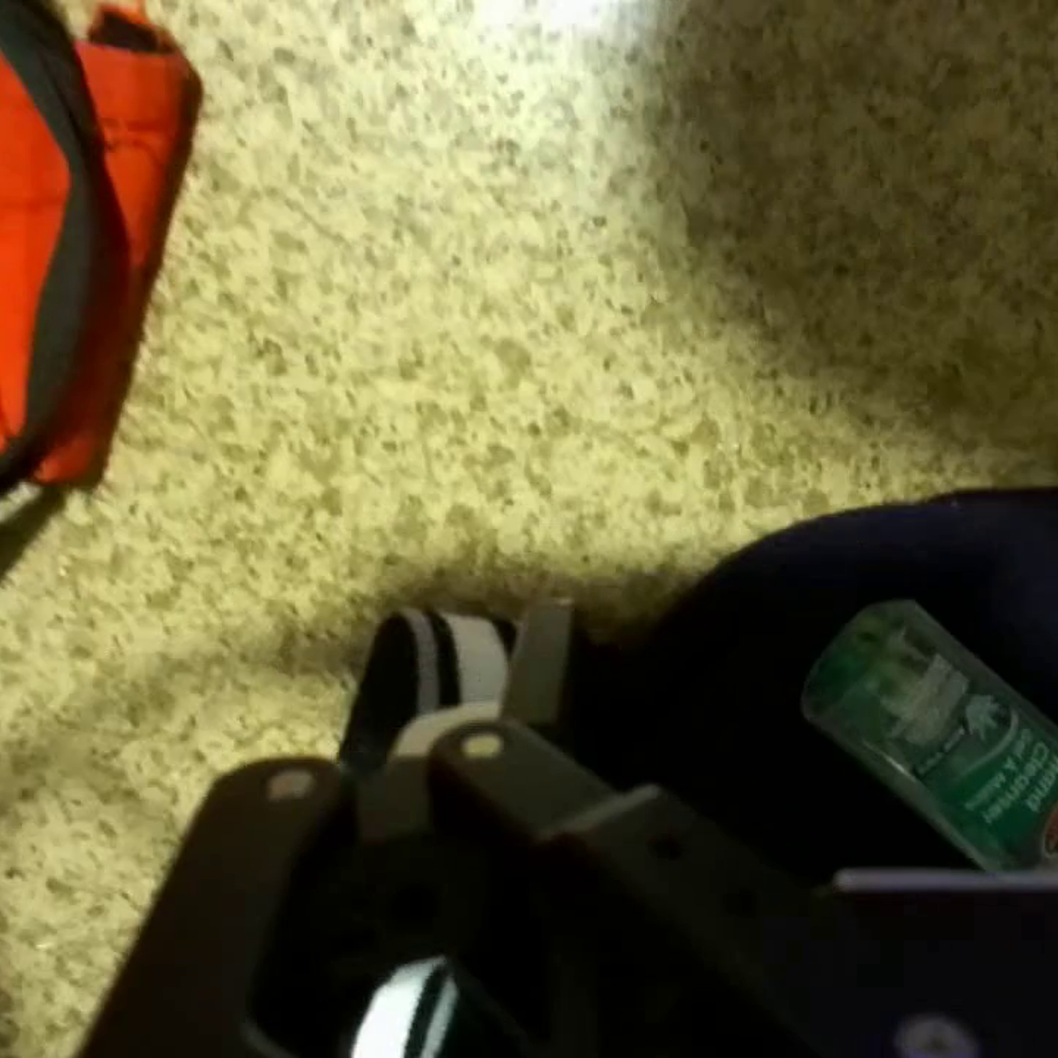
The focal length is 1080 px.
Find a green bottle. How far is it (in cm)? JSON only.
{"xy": [955, 728], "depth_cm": 25.7}
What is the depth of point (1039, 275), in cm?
27.9
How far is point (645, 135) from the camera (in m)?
0.262
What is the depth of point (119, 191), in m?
0.240
